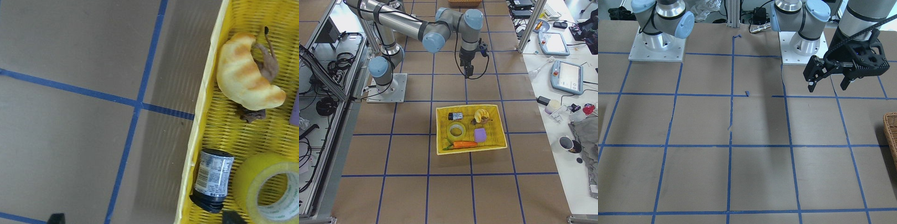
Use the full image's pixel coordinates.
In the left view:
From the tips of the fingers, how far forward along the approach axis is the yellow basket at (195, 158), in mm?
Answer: 211 mm
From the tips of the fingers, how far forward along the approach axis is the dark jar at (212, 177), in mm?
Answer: 209 mm
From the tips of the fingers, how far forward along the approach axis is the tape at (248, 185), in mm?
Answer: 215 mm
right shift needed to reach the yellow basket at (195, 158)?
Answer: yes
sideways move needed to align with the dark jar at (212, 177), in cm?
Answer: right 12 cm
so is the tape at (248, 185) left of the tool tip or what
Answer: no
